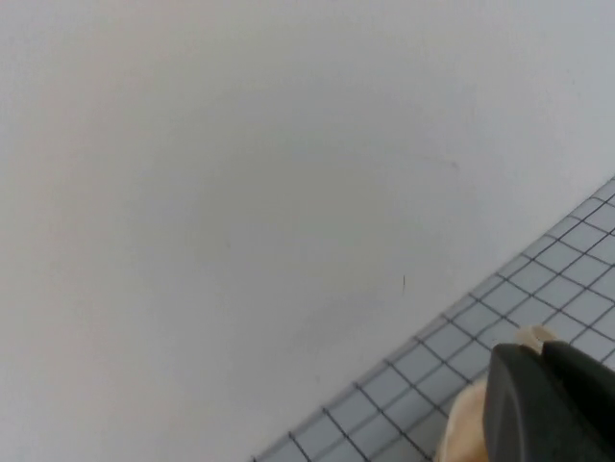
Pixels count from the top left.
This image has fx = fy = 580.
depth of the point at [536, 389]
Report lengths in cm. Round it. 9 cm
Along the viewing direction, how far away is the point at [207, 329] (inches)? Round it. 21 in
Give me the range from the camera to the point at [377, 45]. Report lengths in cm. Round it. 48 cm
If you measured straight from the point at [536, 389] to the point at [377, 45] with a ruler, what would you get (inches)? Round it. 17 in
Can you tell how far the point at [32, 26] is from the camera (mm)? 354 mm
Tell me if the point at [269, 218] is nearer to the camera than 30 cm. nope
